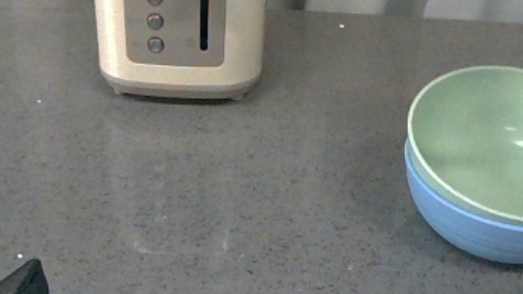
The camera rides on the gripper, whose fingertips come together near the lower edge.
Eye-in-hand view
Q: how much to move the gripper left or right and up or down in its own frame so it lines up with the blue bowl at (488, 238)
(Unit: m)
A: It's 0.140 metres to the right and 0.152 metres down.
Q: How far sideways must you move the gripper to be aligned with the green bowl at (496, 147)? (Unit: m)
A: Approximately 0.182 metres to the right.
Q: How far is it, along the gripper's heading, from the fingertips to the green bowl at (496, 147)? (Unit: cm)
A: Looks like 31.0 centimetres.
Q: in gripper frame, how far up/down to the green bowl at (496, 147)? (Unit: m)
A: Move 0.147 metres down.
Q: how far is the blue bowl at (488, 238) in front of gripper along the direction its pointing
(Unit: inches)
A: 8.1 inches in the pointing direction.
